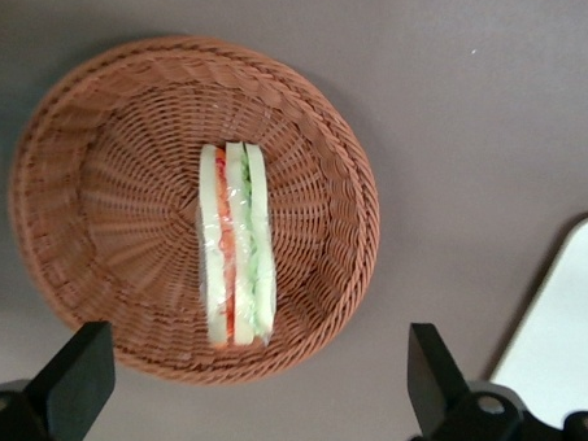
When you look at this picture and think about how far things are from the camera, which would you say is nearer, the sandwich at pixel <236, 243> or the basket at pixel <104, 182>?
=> the sandwich
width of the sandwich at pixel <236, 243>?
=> ~5 centimetres
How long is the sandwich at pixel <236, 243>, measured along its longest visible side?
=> ~15 centimetres
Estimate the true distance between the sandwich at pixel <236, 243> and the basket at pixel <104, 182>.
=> ~15 centimetres
